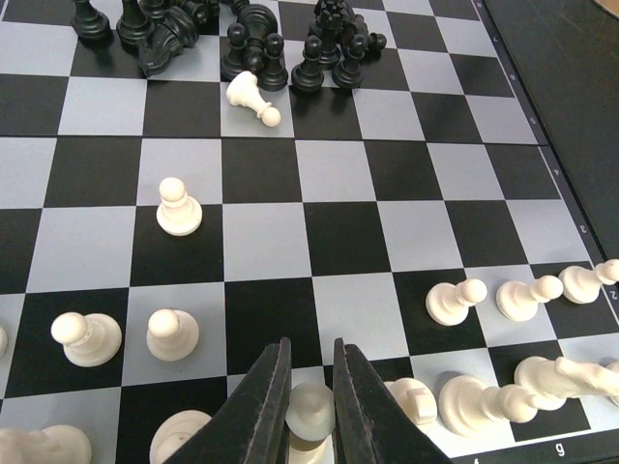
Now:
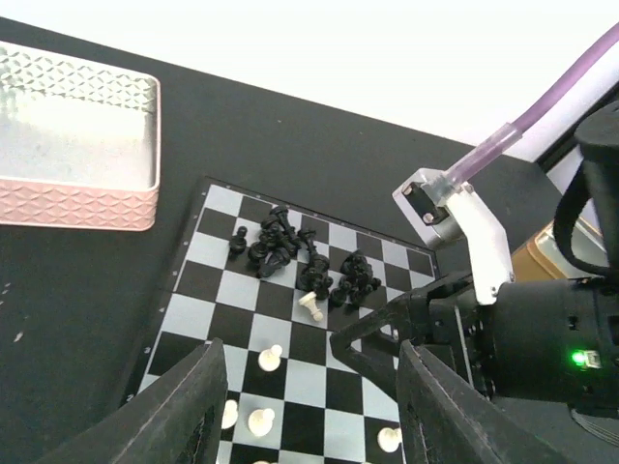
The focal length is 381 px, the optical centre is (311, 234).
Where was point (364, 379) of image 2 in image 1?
[382, 208]
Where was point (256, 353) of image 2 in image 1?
[152, 208]
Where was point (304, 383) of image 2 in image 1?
[261, 242]
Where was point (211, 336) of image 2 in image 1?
[49, 200]
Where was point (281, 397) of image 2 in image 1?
[218, 277]
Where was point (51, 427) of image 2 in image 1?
out of view
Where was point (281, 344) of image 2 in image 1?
[203, 181]
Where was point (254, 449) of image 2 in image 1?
[170, 389]
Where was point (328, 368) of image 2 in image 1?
[307, 204]
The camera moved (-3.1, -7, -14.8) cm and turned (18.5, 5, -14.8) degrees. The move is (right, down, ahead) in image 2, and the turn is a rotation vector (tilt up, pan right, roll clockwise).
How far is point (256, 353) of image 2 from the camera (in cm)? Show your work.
Same point in image 1: (152, 208)
Lens distortion: small
Without the rotation = (152, 208) rotated by (-18.5, -5, 14.8) degrees = (106, 286)
Shift in x = 106 − 256 = -150 px
Pixels from centre = 106 − 311 = -205 px
Depth = (focal length × move right − pixels from centre × move ahead) / shift = (381 × (-3.1) − (-205) × (-14.8)) / (-150) = (-1181.1 − 3034) / (-150) = -4215.1 / (-150) = 28.1 cm
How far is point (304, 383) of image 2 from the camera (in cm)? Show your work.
Same point in image 1: (261, 242)
Lens distortion: small
Without the rotation = (261, 242) rotated by (-18.5, -5, 14.8) degrees = (206, 351)
Shift in x = 206 − 304 = -98 px
Pixels from centre = 206 − 311 = -105 px
Depth = (focal length × move right − pixels from centre × move ahead) / shift = (381 × (-3.1) − (-105) × (-14.8)) / (-98) = (-1181.1 − 1554) / (-98) = -2735.1 / (-98) = 27.9 cm
